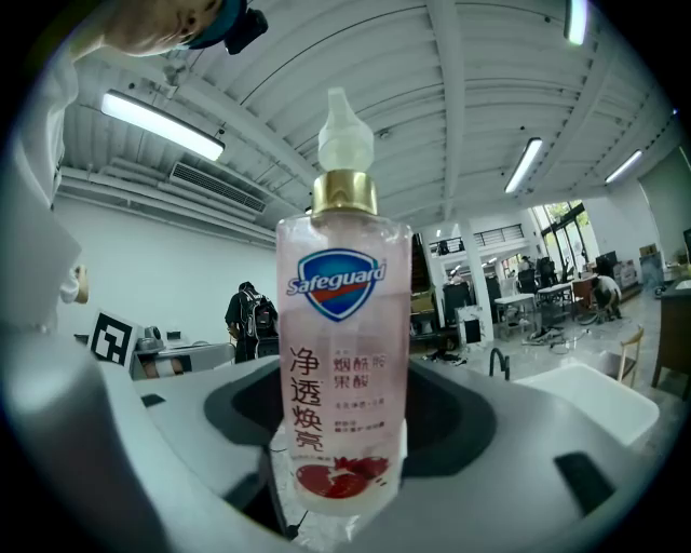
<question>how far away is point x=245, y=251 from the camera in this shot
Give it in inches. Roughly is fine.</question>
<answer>roughly 98 in</answer>
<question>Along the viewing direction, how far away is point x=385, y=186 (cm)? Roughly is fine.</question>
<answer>roughly 226 cm</answer>
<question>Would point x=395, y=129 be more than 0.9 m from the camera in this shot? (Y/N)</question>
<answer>Y</answer>
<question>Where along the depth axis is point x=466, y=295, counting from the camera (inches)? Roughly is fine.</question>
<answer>roughly 120 in</answer>
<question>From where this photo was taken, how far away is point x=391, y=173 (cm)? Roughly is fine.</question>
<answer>roughly 199 cm</answer>
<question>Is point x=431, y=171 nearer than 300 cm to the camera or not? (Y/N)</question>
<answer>Y</answer>
